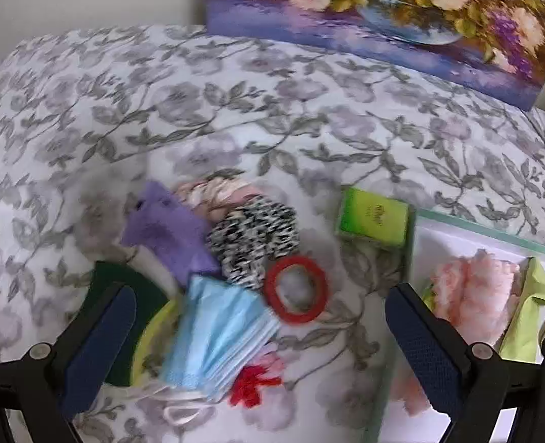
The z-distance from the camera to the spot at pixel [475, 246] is 28.5 centimetres.
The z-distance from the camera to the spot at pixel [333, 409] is 22.0 centimetres.
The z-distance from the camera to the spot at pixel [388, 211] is 27.4 centimetres.
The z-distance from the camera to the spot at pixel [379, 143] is 33.9 centimetres.
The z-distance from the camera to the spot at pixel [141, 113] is 34.8 centimetres.
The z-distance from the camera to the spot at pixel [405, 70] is 41.1 centimetres.
